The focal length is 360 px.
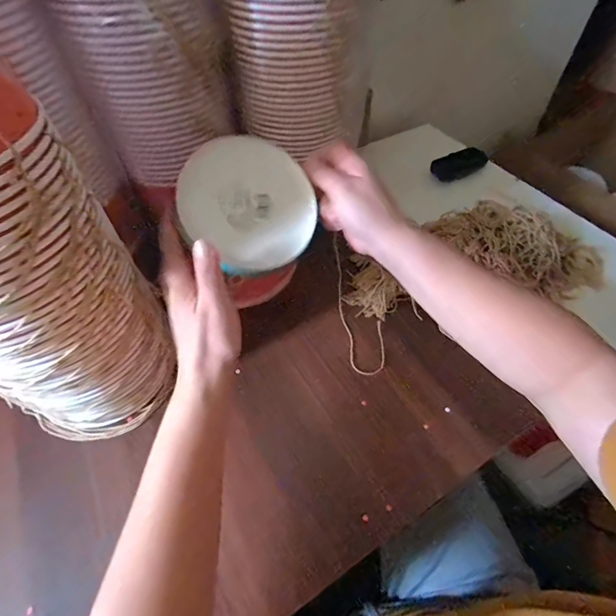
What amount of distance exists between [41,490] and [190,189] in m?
0.341

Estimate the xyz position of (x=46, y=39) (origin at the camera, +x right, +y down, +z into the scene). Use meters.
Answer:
(-0.240, -0.248, 0.332)

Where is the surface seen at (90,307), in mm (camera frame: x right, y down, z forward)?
(-181, -1, 306)

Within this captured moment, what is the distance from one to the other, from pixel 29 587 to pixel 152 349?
0.228m

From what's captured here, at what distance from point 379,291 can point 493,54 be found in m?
0.631

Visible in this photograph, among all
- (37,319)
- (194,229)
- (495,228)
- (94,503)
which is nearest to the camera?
(37,319)

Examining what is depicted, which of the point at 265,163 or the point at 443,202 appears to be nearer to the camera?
the point at 265,163

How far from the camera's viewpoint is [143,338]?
38.4 cm

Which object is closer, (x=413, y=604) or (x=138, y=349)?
(x=138, y=349)

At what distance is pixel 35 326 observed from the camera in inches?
11.10

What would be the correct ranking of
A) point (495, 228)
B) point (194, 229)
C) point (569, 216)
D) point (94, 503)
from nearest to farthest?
point (194, 229), point (94, 503), point (495, 228), point (569, 216)

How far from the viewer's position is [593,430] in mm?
282

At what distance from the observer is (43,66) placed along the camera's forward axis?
34.1 centimetres

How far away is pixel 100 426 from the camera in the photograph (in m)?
0.421

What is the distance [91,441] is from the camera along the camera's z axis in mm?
414

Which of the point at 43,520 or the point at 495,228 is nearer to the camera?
the point at 43,520

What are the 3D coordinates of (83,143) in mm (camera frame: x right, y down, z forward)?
(-246, -182, 399)

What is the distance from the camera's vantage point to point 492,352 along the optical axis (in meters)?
0.325

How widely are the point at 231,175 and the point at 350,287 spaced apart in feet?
0.793

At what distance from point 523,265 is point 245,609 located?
0.510 meters

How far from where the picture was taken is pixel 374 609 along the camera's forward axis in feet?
1.513

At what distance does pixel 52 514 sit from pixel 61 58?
0.445 m

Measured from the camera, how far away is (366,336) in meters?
0.488
